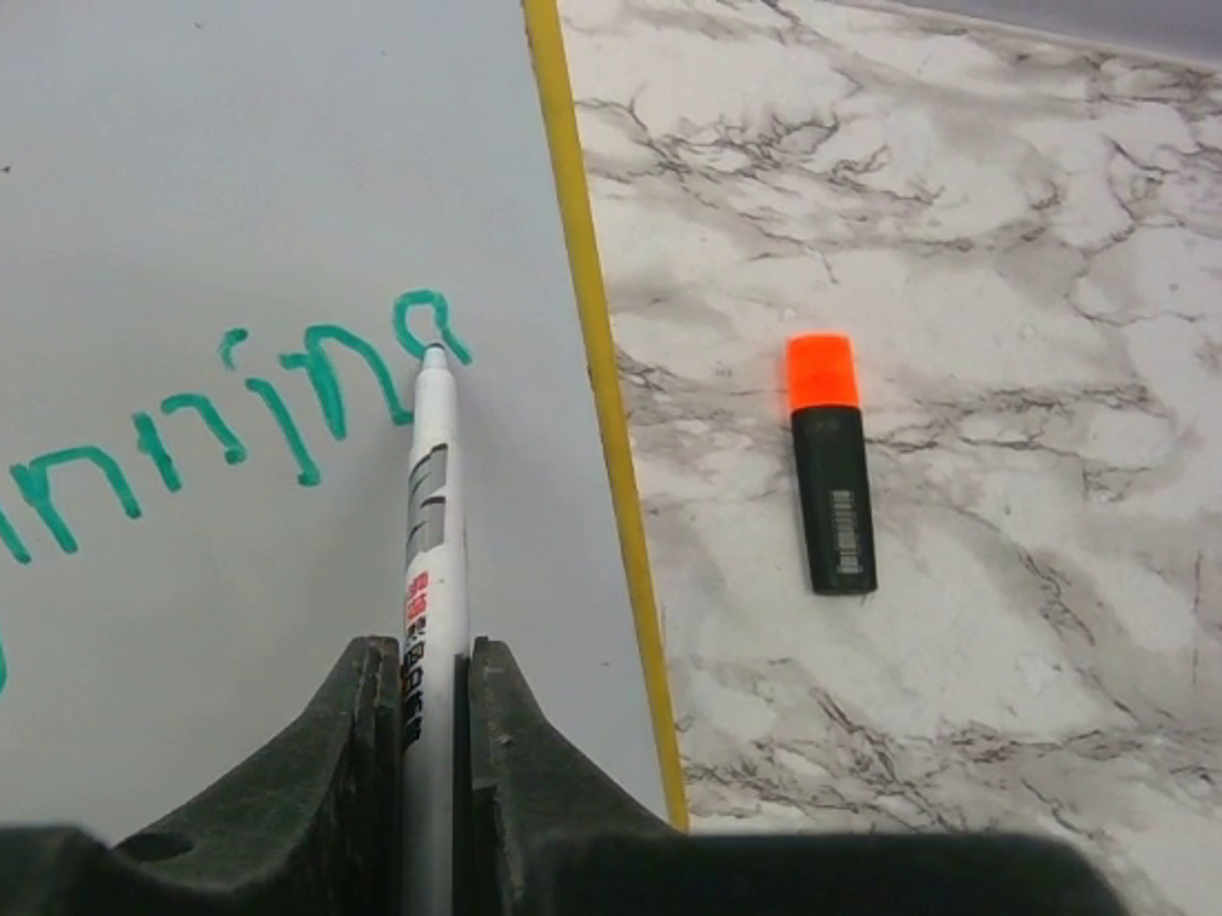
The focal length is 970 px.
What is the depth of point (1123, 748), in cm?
34.9
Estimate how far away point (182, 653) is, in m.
0.212
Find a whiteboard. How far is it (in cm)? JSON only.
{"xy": [1, 233], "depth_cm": 16.2}
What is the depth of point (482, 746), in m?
0.099
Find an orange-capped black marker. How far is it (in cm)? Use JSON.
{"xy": [823, 389], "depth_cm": 37.9}
